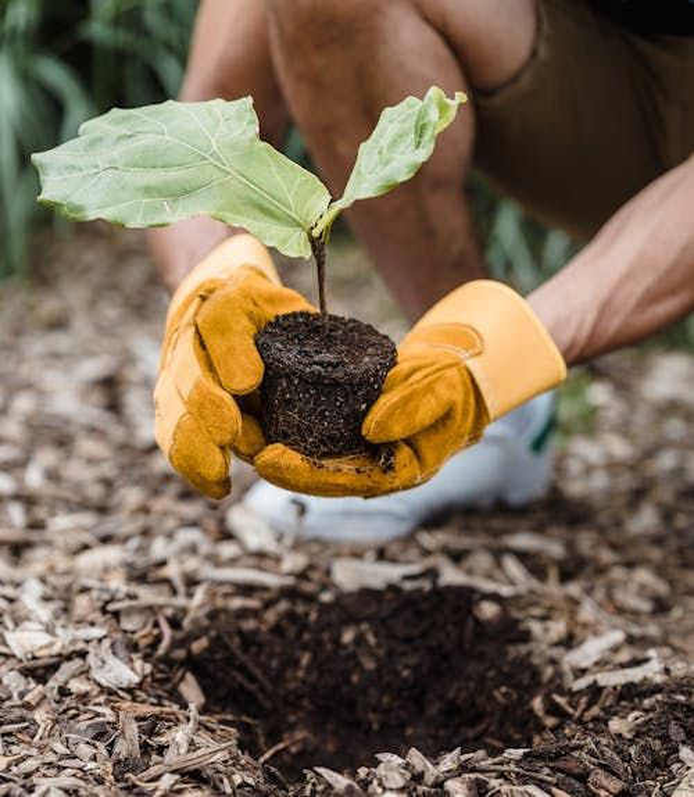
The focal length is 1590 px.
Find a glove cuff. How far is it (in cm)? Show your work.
Location: (497, 343)
Endpoints: (447, 296), (548, 389)
Span in the image = sqrt((548 - 447)**2 + (389 - 296)**2) = 137 px
Actual span ~ 9.9 cm
Distance = focal length * actual span / span in the image = 1590 * 9.9 / 137 = 114.9 cm
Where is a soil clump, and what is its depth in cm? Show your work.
Location: (321, 381)
Endpoints: (306, 453), (335, 315)
Span in the image = sqrt((335 - 306)**2 + (453 - 315)**2) = 141 px
Actual span ~ 9.5 cm
Distance = focal length * actual span / span in the image = 1590 * 9.5 / 141 = 107.1 cm
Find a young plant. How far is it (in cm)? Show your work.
Location: (228, 170)
Endpoints: (40, 178), (428, 157)
Span in the image = sqrt((428 - 40)**2 + (178 - 157)**2) = 389 px
Actual span ~ 25.5 cm
Distance = focal length * actual span / span in the image = 1590 * 25.5 / 389 = 104.2 cm
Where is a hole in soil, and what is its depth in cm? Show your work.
Location: (368, 676)
Endpoints: (199, 679), (537, 674)
Span in the image = sqrt((537 - 199)**2 + (679 - 674)**2) = 338 px
Actual span ~ 25.6 cm
Distance = focal length * actual span / span in the image = 1590 * 25.6 / 338 = 120.4 cm
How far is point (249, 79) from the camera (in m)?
1.42
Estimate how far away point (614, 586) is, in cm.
138.4
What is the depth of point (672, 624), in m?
1.33
